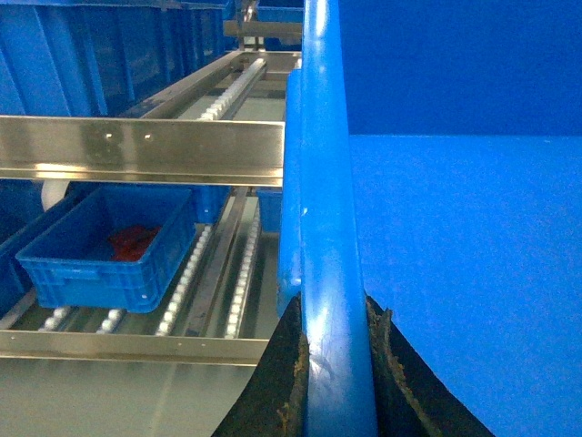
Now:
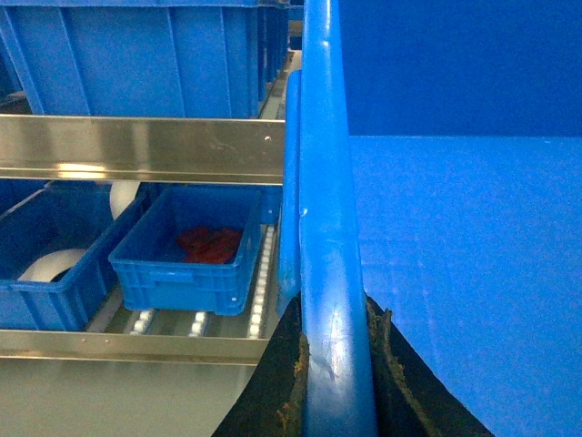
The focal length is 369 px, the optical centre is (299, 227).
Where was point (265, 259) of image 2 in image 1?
[193, 257]
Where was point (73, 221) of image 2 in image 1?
[4, 220]
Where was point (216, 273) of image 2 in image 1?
[122, 270]
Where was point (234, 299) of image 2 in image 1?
[144, 296]
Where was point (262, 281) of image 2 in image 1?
[184, 279]
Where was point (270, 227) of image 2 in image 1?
[207, 226]
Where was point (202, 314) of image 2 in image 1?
[115, 311]
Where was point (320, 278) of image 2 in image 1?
moved
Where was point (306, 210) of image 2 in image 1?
moved
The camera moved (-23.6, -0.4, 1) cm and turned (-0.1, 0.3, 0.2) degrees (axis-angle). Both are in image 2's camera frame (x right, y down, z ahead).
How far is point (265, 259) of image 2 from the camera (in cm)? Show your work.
Match in image 1: (193, 257)
Lens distortion: small
With the camera's turn undone = (193, 257) rotated by (0.1, -0.3, -0.2) degrees = (191, 257)
Parallax in x = 191 − 265 = -74 px
Pixels from centre = 191 − 299 = -108 px
Depth = (focal length × move right − pixels from centre × move ahead) ÷ parallax = (369 × (-23.6) − (-108) × 1) ÷ (-74) = (-8708.4 − (-108)) ÷ (-74) = -8600.4 ÷ (-74) = 116.2 cm
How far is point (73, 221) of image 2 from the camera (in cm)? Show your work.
Match in image 1: (4, 220)
Lens distortion: small
With the camera's turn undone = (4, 220) rotated by (0.1, -0.3, -0.2) degrees = (1, 220)
Parallax in x = 1 − 73 = -72 px
Pixels from centre = 1 − 299 = -298 px
Depth = (focal length × move right − pixels from centre × move ahead) ÷ parallax = (369 × (-23.6) − (-298) × 1) ÷ (-72) = (-8708.4 − (-298)) ÷ (-72) = -8410.4 ÷ (-72) = 116.8 cm
